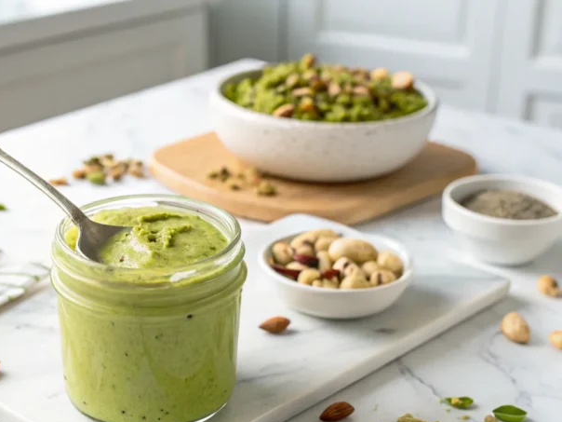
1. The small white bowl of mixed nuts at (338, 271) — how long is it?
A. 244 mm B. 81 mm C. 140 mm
B
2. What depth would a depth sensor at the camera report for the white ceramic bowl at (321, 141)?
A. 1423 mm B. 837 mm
B
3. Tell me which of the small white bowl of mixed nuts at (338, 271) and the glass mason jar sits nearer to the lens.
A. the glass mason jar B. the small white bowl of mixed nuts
A
